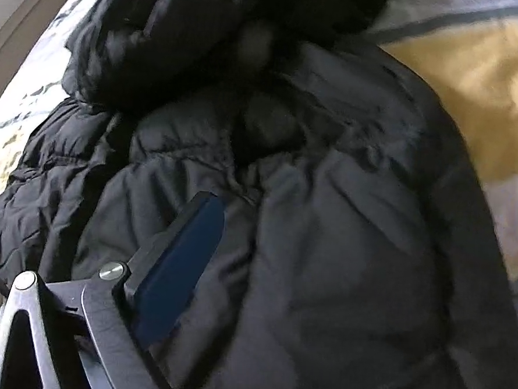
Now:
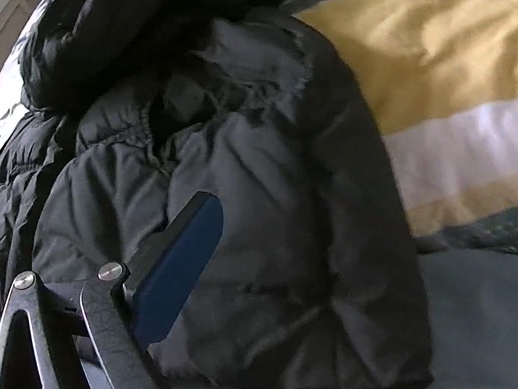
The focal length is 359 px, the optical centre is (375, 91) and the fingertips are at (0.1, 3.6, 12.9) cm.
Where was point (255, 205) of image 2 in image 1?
[374, 252]
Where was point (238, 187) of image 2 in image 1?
[351, 231]
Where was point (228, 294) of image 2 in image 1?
[348, 341]
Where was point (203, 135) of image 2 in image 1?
[301, 170]
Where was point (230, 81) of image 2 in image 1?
[324, 113]
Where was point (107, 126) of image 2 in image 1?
[176, 138]
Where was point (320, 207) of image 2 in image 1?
[442, 260]
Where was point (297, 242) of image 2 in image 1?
[420, 292]
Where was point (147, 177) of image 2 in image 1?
[228, 204]
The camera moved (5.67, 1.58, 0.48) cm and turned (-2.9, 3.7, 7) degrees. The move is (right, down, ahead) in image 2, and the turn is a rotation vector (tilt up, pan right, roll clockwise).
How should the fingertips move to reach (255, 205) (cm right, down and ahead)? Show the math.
In image 1: (374, 252)
Lens distortion: too large to triangulate
Depth: about 16.0 cm
Right of the camera: about -5.8 cm
Down from the camera: about 5.5 cm
Offset = (right, down, depth) - fingertips = (-5.8, 5.5, 16.0) - (0.1, 3.6, 12.9) = (-5.9, 1.9, 3.1) cm
Between the fingers? no
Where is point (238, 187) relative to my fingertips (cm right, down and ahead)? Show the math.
In image 1: (351, 231)
Lens distortion: too large to triangulate
Depth: about 17.0 cm
Right of the camera: about -7.0 cm
Down from the camera: about 4.9 cm
Offset = (right, down, depth) - fingertips = (-7.0, 4.9, 17.0) - (0.1, 3.6, 12.9) = (-7.1, 1.3, 4.1) cm
Between the fingers? no
